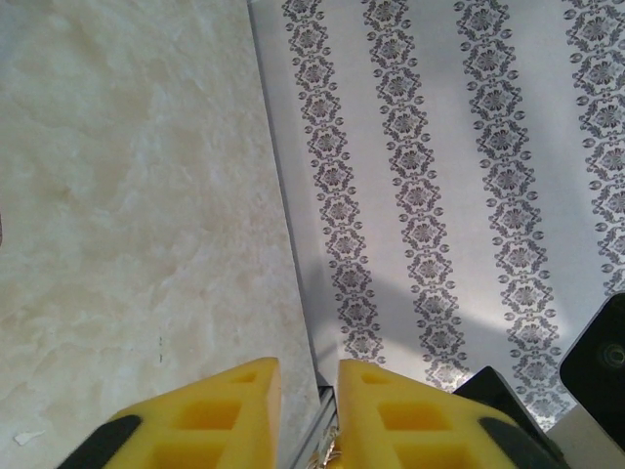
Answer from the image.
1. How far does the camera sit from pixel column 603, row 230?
Pixel column 603, row 230 sits about 53.9 centimeters away.
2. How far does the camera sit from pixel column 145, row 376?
Pixel column 145, row 376 sits about 30.8 centimeters away.
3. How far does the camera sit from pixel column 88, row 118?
Pixel column 88, row 118 sits about 29.6 centimeters away.
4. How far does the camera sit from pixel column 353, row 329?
Pixel column 353, row 329 sits about 67.8 centimeters away.
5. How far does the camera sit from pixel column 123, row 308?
Pixel column 123, row 308 sits about 29.9 centimeters away.
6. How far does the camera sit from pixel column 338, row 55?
Pixel column 338, row 55 sits about 64.0 centimeters away.
